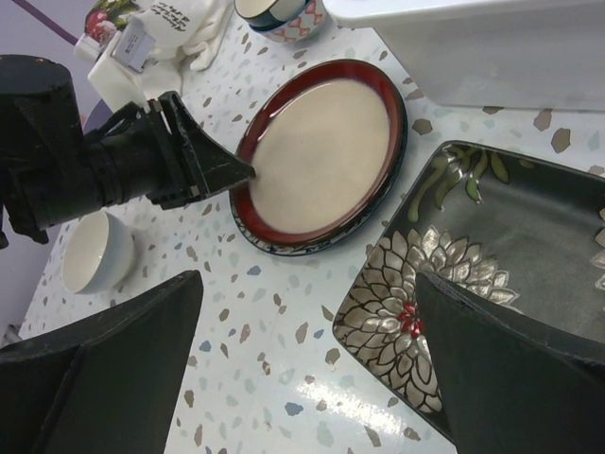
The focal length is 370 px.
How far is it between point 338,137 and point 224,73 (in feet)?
0.913

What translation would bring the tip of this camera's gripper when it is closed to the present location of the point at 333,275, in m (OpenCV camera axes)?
(0.023, 0.022, 0.202)

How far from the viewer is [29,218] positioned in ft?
0.895

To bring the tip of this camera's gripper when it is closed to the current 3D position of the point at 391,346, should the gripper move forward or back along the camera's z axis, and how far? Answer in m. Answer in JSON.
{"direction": "forward", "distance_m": 0.138}

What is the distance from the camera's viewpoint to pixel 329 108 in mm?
398

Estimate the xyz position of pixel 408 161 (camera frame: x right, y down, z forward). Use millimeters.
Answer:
(91, -66, 342)

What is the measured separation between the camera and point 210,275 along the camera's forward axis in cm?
44.5

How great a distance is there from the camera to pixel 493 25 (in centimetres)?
20.3

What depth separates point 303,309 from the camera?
358 mm

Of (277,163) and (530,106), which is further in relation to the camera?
(277,163)

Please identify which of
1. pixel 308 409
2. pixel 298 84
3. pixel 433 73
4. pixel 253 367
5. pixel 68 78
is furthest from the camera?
pixel 298 84

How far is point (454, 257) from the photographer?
0.283 metres

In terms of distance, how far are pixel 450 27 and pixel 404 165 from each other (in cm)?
14.0

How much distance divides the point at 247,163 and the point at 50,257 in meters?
0.533

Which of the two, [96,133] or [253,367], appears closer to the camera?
[96,133]

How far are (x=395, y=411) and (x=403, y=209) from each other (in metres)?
0.158

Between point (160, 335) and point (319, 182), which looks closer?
point (160, 335)

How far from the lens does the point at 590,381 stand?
0.184ft

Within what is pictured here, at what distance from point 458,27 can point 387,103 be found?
0.411 ft

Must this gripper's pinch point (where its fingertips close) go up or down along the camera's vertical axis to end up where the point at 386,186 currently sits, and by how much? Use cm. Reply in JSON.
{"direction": "up", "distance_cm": 5.7}

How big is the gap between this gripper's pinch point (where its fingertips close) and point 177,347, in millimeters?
54

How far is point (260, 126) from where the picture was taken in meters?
0.437

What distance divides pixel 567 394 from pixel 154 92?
718mm

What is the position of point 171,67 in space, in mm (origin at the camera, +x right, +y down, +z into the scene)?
(-236, -282, 629)

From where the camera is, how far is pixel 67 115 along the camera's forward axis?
25.2 centimetres

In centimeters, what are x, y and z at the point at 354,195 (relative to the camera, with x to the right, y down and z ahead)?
(4.1, -3.5, 35.2)

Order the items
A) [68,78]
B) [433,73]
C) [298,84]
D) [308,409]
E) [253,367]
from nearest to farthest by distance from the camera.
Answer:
[68,78] < [433,73] < [308,409] < [253,367] < [298,84]
